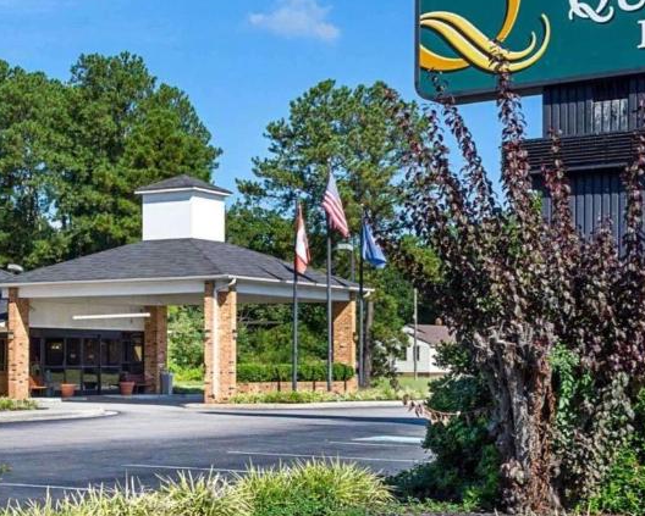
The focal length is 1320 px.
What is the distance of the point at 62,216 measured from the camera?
218 feet

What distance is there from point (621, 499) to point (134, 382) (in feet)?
122

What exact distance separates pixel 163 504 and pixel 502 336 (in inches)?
103

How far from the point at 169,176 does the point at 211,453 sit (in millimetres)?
45267

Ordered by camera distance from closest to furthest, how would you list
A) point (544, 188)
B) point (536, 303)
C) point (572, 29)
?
point (536, 303)
point (544, 188)
point (572, 29)

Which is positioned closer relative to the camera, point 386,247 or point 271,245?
point 386,247

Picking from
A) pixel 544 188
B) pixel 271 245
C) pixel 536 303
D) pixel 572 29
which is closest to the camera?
pixel 536 303

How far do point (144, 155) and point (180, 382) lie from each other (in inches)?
518

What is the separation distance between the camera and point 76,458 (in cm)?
1879

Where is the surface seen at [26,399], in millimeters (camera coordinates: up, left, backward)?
(-3760, 7871, -35124)

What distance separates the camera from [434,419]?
36.0 ft

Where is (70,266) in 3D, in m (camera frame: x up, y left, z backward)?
(-0.26, 7.74, -40.38)

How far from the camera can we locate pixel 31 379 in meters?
41.7

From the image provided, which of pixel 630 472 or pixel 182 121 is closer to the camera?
pixel 630 472

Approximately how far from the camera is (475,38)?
14369 mm

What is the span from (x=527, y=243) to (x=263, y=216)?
181ft

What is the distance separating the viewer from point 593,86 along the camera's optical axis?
13753 millimetres

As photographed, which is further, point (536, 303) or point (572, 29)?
point (572, 29)

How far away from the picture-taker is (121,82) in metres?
69.4

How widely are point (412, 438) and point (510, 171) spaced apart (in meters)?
13.7

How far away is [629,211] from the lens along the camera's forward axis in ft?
32.0

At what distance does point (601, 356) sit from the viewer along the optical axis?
9.62 meters

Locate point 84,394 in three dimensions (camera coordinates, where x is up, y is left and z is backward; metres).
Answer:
(-4.61, 8.02, -44.69)
